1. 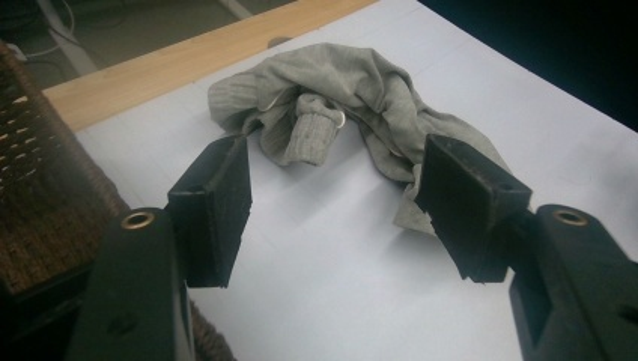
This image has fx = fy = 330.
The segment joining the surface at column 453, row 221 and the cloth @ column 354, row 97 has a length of 24cm.
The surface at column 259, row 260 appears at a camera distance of 27cm.
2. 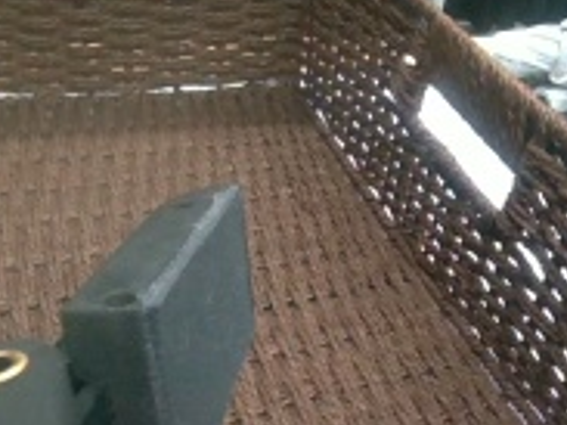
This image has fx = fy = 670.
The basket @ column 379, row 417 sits 26cm from the camera.
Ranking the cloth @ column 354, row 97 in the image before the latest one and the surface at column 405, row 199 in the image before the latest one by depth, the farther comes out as the cloth @ column 354, row 97 in the image before the latest one.
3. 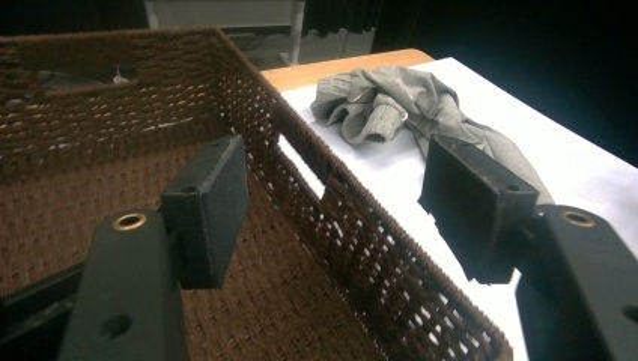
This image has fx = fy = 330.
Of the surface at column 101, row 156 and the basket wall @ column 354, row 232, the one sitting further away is the surface at column 101, row 156.
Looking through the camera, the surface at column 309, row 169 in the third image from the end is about 32cm away.
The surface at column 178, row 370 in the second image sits 8cm from the camera.
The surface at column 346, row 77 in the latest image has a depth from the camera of 40cm.
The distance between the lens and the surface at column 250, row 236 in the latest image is 30cm.
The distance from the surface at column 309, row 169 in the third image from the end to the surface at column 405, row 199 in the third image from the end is 10cm.
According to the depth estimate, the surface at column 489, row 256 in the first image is 8cm from the camera.
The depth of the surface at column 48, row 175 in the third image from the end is 27cm.
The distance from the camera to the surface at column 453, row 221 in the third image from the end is 9cm.
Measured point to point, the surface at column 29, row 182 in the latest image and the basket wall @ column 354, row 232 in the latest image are 31cm apart.
